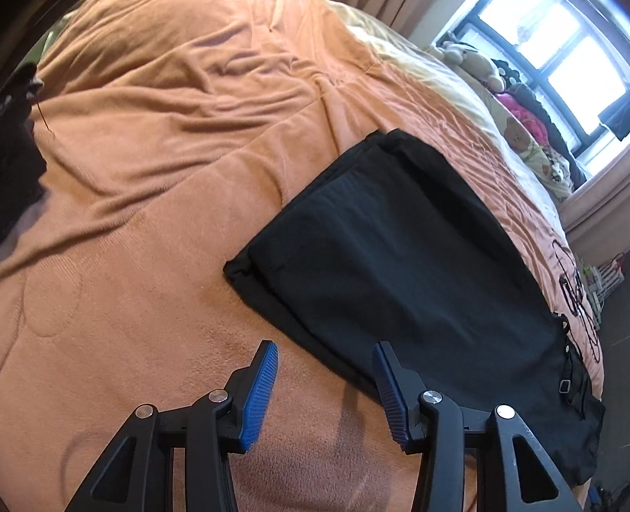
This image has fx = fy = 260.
range the surface at (251, 410) to the surface at (515, 182) - 31.5 in
the surface at (515, 182) camera distance - 21.5 in
depth at the surface at (306, 209) - 6.9 in
estimated depth of the surface at (182, 254) - 5.4 in
less depth (the surface at (251, 410) vs the surface at (299, 298)) - the surface at (251, 410)
d(the surface at (182, 254), the surface at (440, 184)) - 9.7 in
